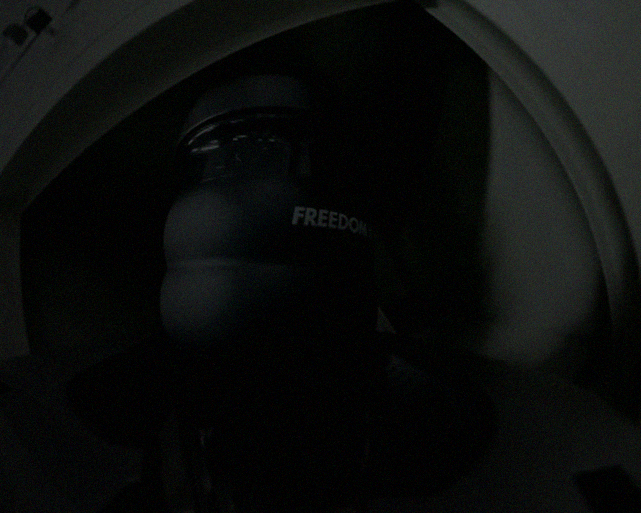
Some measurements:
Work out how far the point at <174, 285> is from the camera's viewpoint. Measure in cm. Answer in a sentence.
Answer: The point at <174, 285> appears at a camera distance of 7.8 centimetres.
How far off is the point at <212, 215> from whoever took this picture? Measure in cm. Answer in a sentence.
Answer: The estimated depth of the point at <212, 215> from the camera is 7.1 centimetres.
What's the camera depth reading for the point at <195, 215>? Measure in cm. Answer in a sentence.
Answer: The point at <195, 215> lies at roughly 7.3 centimetres from the camera.
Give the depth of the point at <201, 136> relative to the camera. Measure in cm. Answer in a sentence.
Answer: In camera coordinates, the point at <201, 136> has a depth of 7.6 centimetres.
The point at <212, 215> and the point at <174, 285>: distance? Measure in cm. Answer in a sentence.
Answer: As the crow flies, the point at <212, 215> to the point at <174, 285> is 3.4 centimetres.
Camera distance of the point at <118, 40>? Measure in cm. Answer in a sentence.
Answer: Relative to the camera, the point at <118, 40> sits at a depth of 3.7 centimetres.
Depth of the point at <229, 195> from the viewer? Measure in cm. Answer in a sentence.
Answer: The distance between the lens and the point at <229, 195> is 7.2 centimetres.
